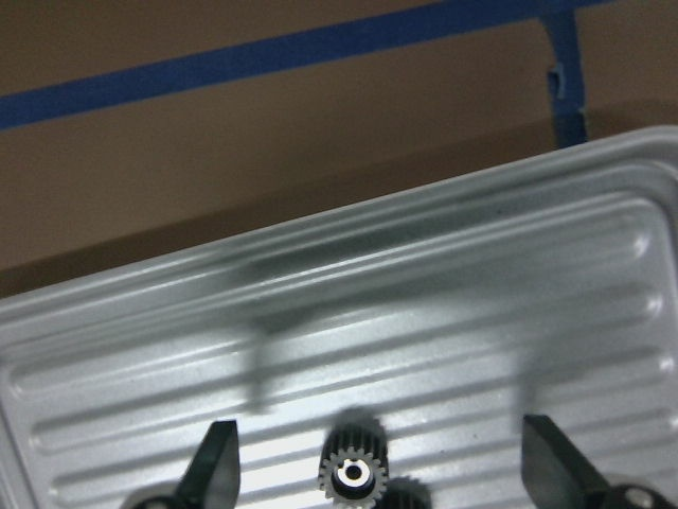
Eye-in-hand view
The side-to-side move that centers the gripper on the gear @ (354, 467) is 0.8 cm left.
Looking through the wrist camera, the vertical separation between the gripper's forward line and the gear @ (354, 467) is 0.8 cm down.
